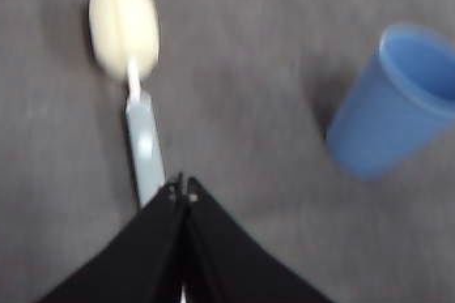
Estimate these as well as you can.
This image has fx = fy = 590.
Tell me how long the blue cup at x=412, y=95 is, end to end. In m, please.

0.123 metres.

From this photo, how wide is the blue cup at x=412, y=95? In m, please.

0.067 metres.

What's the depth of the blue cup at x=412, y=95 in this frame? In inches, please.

15.9 inches.

